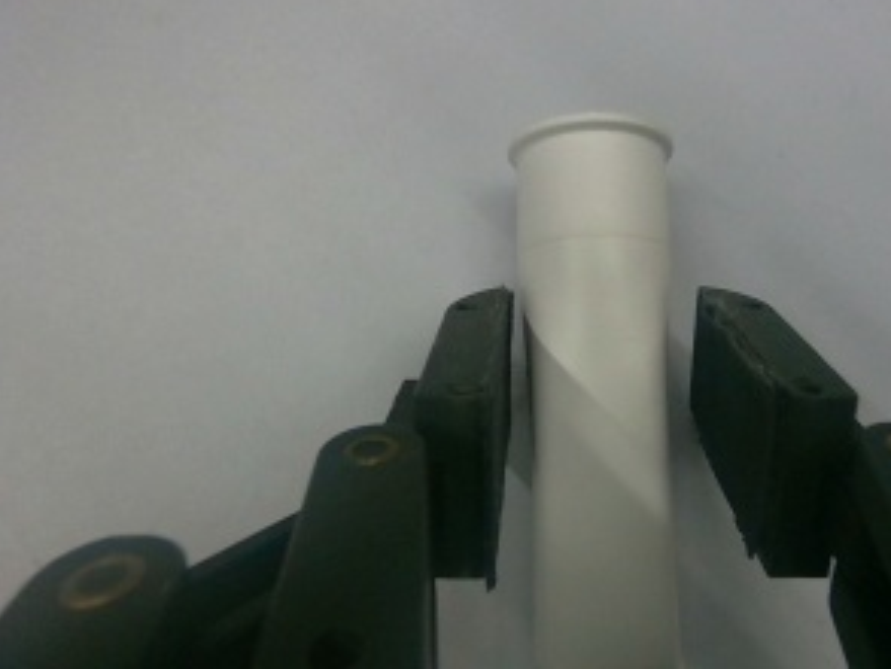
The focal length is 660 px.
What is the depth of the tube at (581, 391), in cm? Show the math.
True span ≈ 1.7 cm
Edges: (534, 392), (665, 390)
Apparent span = sqrt((665 - 534)^2 + (392 - 390)^2) = 131 px
Depth = focal length * true span / apparent span = 660 * 1.7 / 131 = 8.6 cm
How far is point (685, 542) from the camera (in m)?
0.10
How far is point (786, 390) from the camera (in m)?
0.07
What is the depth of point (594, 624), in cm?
8.1
